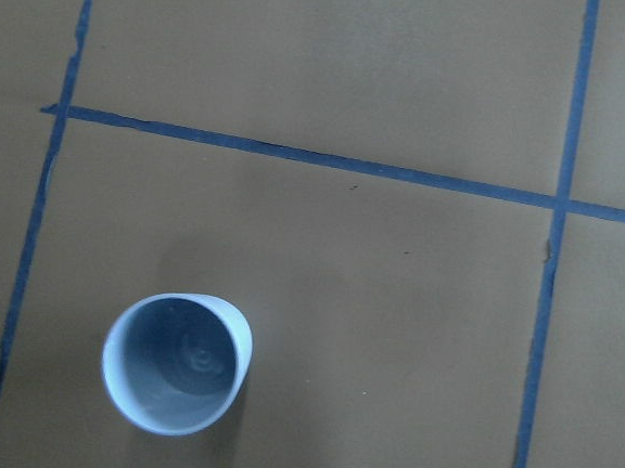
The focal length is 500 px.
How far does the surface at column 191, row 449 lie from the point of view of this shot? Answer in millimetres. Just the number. 388
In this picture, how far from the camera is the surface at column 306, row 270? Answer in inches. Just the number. 15.4
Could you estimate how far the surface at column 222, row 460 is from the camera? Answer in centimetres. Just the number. 38.6
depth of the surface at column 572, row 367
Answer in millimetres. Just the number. 379
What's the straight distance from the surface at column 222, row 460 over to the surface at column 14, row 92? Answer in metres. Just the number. 0.337
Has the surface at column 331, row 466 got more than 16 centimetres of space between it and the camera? yep
